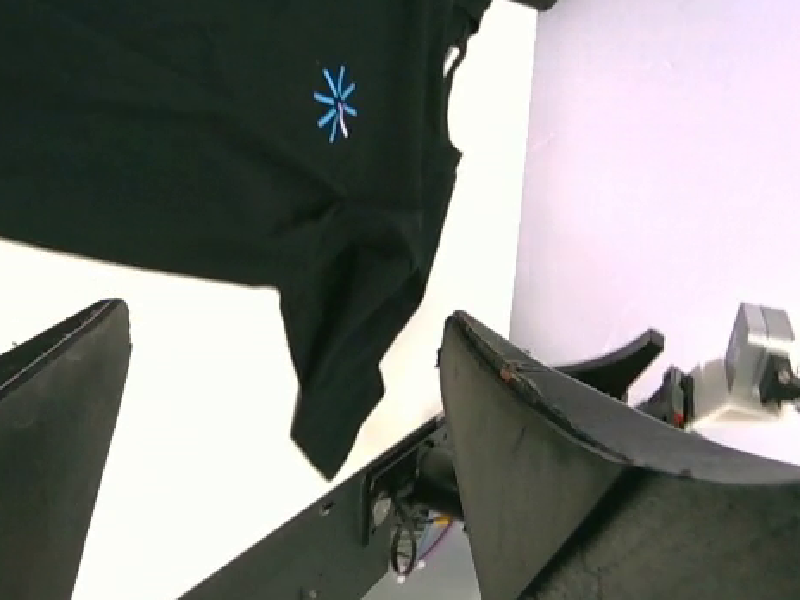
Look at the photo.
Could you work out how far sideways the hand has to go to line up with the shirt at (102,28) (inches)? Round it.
left 4 inches

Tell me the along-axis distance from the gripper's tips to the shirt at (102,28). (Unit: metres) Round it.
0.20 metres

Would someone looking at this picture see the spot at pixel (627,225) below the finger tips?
no

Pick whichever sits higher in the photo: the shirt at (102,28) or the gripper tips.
the shirt at (102,28)

